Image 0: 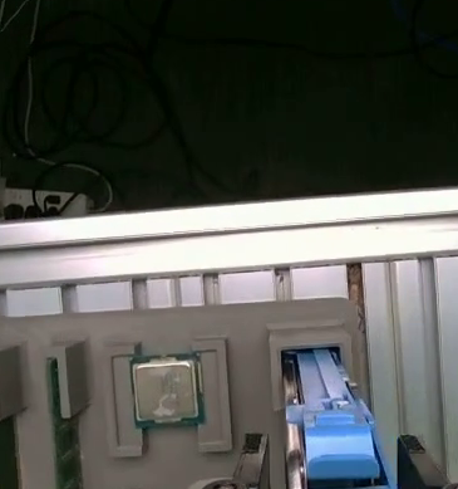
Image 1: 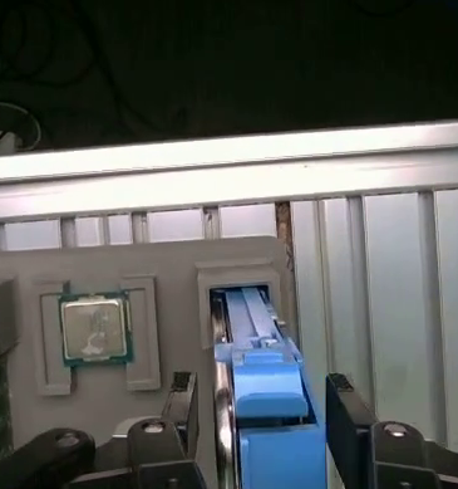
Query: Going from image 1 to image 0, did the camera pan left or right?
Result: left
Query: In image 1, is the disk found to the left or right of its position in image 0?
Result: left
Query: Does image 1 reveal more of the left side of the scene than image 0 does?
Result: no
